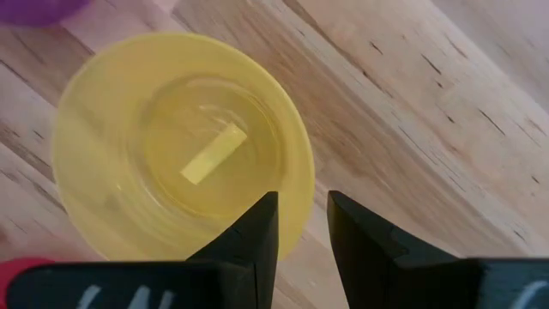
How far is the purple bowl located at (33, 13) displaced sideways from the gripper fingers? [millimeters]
143 millimeters to the left
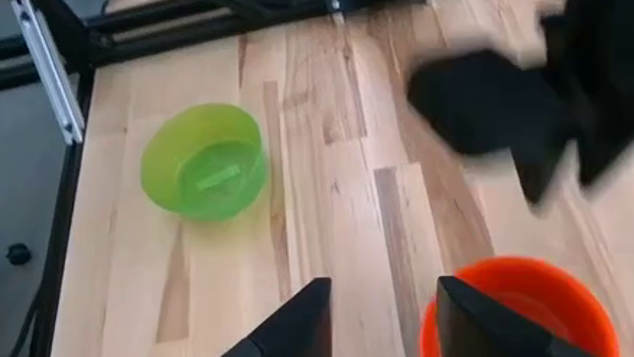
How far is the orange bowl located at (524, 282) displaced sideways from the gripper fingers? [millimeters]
113 millimeters to the right
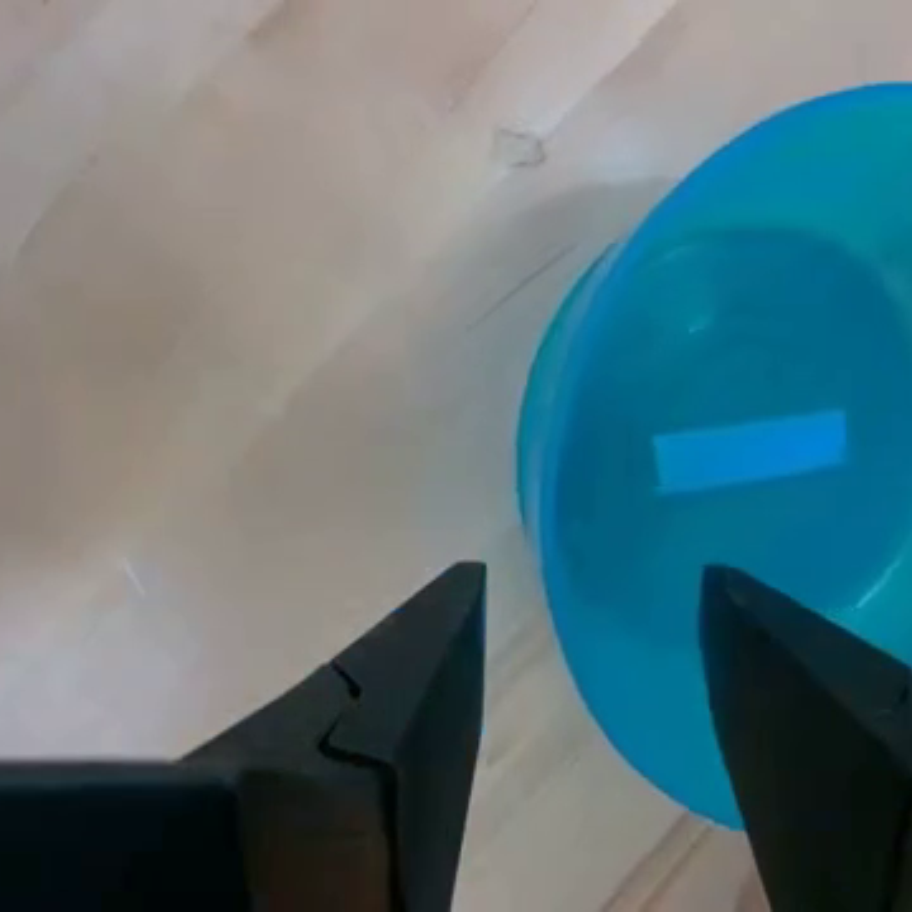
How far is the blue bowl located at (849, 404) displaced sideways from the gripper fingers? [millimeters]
58 millimeters to the right
